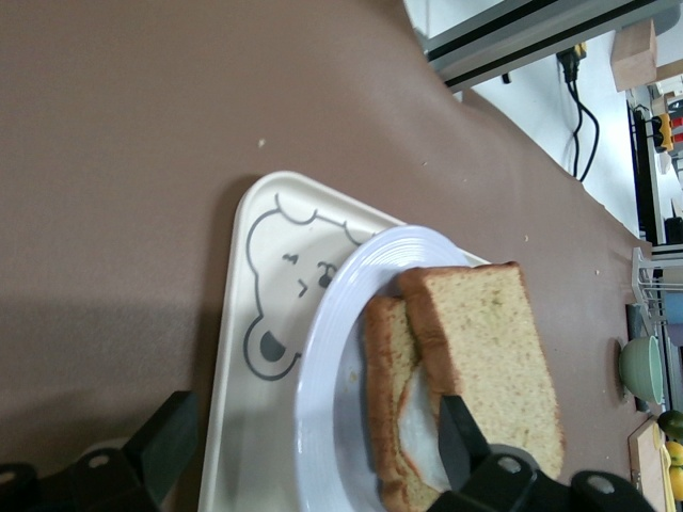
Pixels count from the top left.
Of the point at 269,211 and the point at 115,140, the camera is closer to the point at 115,140.
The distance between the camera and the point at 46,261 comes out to 0.154 m.
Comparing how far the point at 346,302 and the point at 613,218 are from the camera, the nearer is the point at 346,302.
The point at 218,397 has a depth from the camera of 0.195 m.
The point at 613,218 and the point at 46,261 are 1.088 m apart.
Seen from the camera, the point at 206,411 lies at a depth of 0.195 m.
